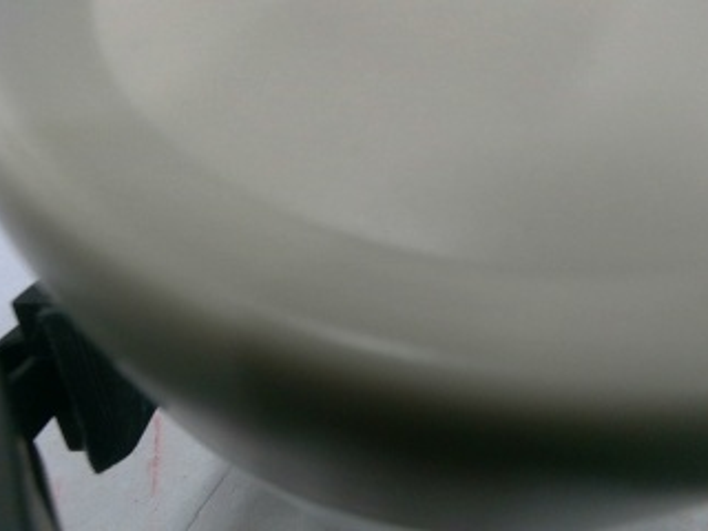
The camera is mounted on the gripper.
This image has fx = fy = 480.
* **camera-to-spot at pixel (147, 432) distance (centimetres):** 12.8
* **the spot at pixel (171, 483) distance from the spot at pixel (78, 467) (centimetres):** 2.4
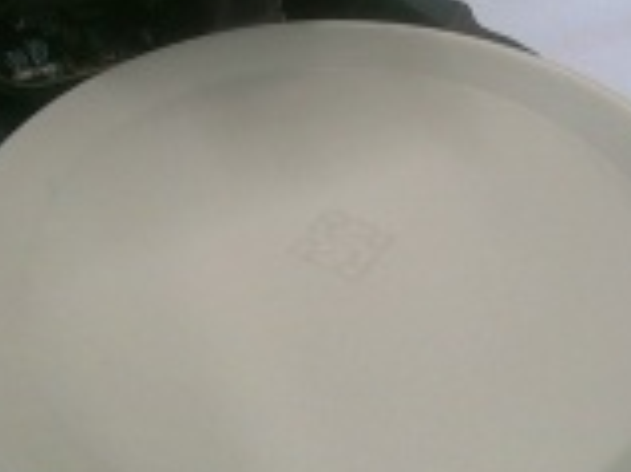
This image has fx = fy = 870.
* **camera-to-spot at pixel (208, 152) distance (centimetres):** 8.7
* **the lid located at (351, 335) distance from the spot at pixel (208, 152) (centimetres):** 2.5
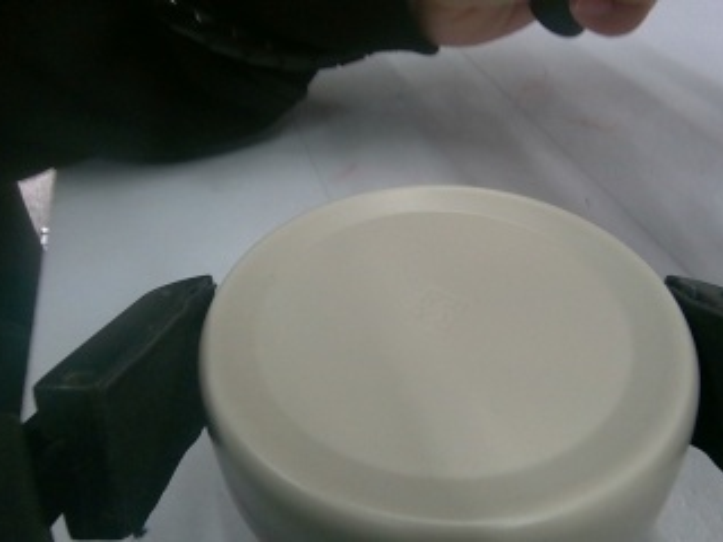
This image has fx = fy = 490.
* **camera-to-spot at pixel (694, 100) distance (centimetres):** 19.6
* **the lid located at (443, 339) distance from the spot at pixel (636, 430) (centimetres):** 2.8
